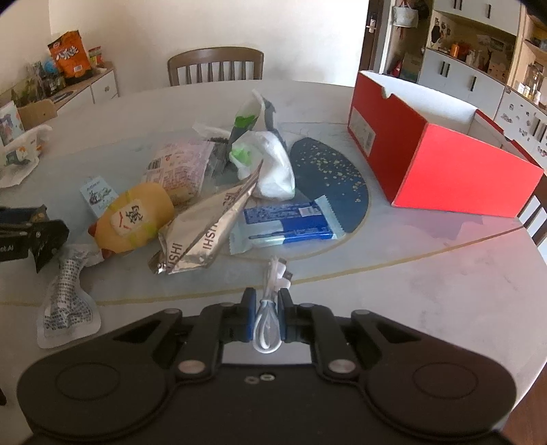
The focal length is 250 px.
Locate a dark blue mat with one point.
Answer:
(329, 178)

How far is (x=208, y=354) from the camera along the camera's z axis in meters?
0.062

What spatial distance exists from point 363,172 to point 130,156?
0.325m

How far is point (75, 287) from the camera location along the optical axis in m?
0.163

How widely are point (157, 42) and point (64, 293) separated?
124.5cm

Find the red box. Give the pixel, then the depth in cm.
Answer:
[444,163], 21.4 cm

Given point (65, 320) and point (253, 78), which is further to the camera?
point (253, 78)

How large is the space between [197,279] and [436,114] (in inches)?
18.78

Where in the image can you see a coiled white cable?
(267, 325)

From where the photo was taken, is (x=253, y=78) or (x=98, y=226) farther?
(x=253, y=78)

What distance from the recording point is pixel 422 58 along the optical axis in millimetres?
1721

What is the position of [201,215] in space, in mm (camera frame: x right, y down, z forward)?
(-42, -12, 159)

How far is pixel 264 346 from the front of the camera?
116 millimetres

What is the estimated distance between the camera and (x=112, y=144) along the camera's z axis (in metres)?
0.348

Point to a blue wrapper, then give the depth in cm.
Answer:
(287,221), 22.2 cm

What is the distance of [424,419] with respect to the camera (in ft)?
0.109

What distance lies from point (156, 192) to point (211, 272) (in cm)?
7.9

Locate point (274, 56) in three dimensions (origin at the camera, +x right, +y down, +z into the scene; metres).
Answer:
(0.033, -0.887, 1.054)

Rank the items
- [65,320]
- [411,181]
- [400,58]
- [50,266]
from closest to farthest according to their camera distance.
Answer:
[65,320], [50,266], [411,181], [400,58]

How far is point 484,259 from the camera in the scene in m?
0.218

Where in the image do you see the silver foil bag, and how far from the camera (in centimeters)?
(205,239), 15.2 centimeters

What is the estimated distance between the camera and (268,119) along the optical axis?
0.218 metres
